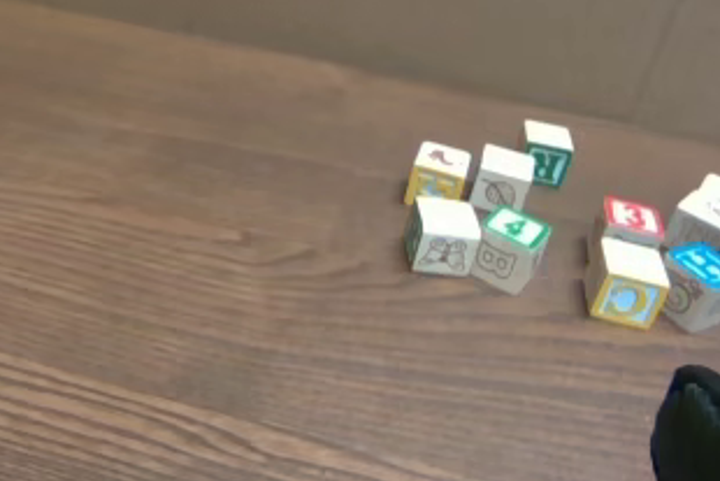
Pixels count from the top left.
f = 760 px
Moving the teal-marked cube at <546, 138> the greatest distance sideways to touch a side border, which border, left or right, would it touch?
left
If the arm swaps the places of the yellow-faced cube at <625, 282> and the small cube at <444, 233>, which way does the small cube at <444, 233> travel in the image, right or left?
right
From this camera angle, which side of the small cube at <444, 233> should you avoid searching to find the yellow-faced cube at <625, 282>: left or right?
left
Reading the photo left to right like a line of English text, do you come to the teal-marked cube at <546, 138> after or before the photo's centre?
after
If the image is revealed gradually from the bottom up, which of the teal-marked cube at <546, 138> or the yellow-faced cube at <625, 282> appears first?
the yellow-faced cube
